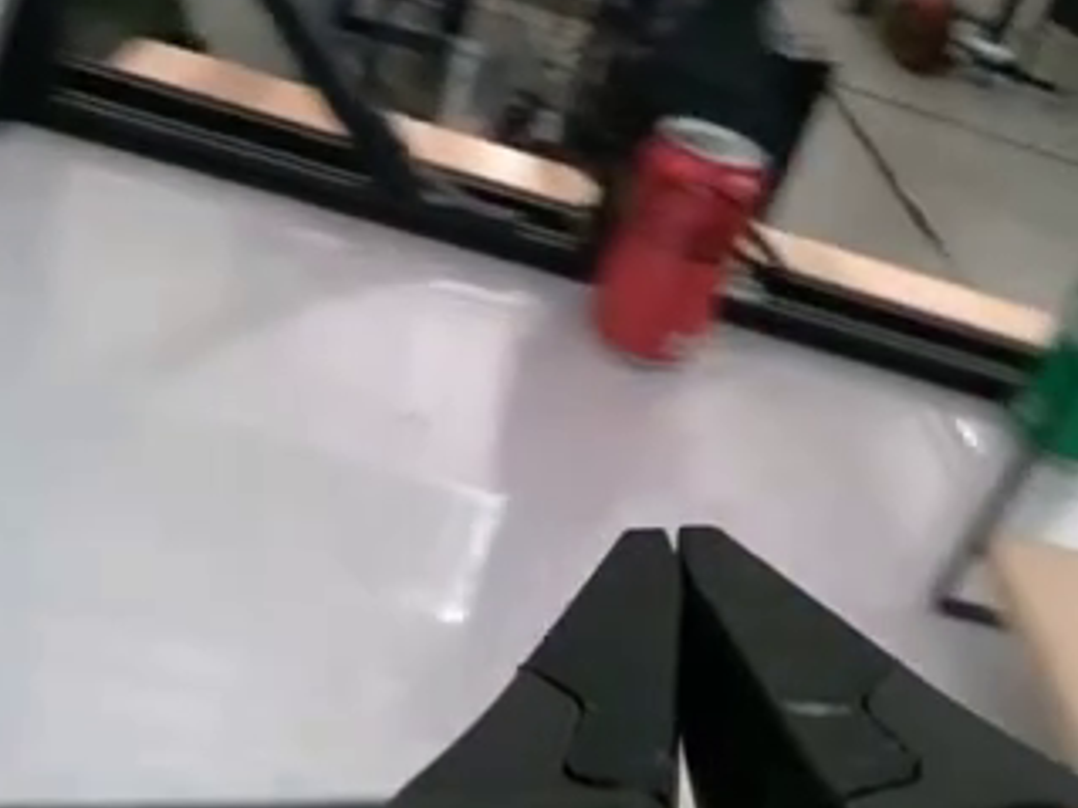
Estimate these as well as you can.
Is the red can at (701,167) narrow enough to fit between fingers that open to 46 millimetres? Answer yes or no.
No
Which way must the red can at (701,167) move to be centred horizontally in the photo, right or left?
Left
